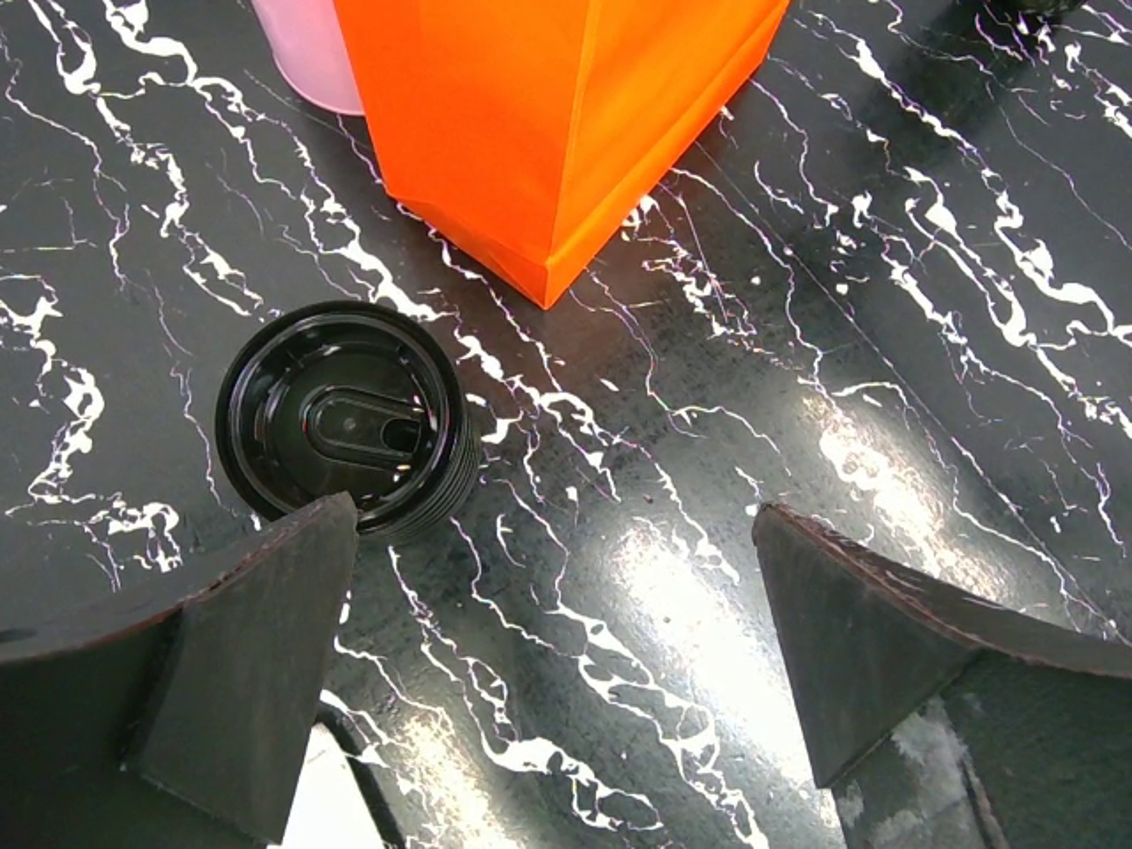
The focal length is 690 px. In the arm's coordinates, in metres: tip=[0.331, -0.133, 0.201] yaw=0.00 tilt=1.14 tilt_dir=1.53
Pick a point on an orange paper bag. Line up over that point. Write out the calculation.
Orange paper bag: at (524, 119)
Going straight down, the gripper lands at: (534, 579)
Gap right in the picture ≈ -0.011 m
Gap up in the picture ≈ 0.140 m
Picture right, in the arm's axes = (cos(yaw), sin(yaw)) = (cos(0.00), sin(0.00)) = (1.000, 0.000)
Picture up, in the arm's axes = (-sin(yaw), cos(yaw)) = (0.000, 1.000)
Move = gap right × picture right + gap up × picture up = -0.011 × (1.000, 0.000) + 0.140 × (0.000, 1.000) = (-0.011, 0.140) m
New position = tip + move = (0.331, -0.133) + (-0.011, 0.140) = (0.320, 0.007) m
Distance to move = √((-0.011)² + 0.140²) = 0.140 m
Lined up to begin with (within 0.02 m)? 0.140 ≥ 0.02, so no
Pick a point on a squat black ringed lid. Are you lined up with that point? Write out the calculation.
Squat black ringed lid: at (340, 397)
Going straight down, the gripper lands at: (534, 579)
Gap right in the picture ≈ -0.080 m
Gap up in the picture ≈ 0.064 m
Picture right, in the arm's axes = (cos(yaw), sin(yaw)) = (cos(0.00), sin(0.00)) = (1.000, 0.000)
Picture up, in the arm's axes = (-sin(yaw), cos(yaw)) = (0.000, 1.000)
Move = gap right × picture right + gap up × picture up = -0.080 × (1.000, 0.000) + 0.064 × (0.000, 1.000) = (-0.080, 0.064) m
New position = tip + move = (0.331, -0.133) + (-0.080, 0.064) = (0.251, -0.069) m
Distance to move = √((-0.080)² + 0.064²) = 0.102 m
Lined up (within 0.02 m)? 0.102 ≥ 0.02, so no
